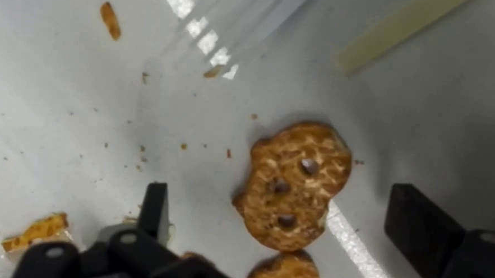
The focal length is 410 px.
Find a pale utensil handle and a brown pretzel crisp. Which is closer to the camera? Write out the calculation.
Pale utensil handle: pixel (419, 12), depth: about 14.3 cm
Brown pretzel crisp: pixel (297, 186), depth: about 16.8 cm
Comparison: 14.3 < 16.8
Closer: pale utensil handle
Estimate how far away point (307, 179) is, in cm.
16.7
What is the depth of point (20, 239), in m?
0.199
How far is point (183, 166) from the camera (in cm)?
17.7
